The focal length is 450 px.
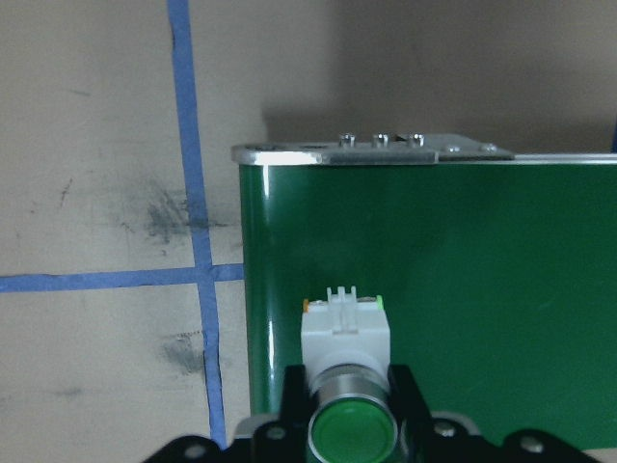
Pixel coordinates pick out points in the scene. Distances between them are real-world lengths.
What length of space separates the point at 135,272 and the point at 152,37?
0.129 meters

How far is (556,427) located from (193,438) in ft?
0.647

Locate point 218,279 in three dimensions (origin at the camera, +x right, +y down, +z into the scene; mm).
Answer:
(-57, 30, 264)

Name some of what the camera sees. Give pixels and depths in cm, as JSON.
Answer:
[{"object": "button", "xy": [346, 333], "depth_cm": 15.1}]

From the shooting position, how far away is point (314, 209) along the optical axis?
0.184 m

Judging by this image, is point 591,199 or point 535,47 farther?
point 535,47

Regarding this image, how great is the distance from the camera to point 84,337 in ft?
0.883

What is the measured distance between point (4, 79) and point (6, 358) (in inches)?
6.46

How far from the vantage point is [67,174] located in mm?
240

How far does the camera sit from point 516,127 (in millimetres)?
249

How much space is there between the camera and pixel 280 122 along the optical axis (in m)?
0.240

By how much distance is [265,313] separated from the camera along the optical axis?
7.72 inches

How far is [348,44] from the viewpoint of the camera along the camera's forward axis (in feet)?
0.756

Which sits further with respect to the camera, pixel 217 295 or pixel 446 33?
pixel 217 295

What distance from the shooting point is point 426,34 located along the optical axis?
0.231 meters

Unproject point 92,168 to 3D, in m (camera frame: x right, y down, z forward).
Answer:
(-0.120, -0.033, 0.240)

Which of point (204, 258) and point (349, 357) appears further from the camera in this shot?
point (204, 258)

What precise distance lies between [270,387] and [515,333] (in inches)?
4.58
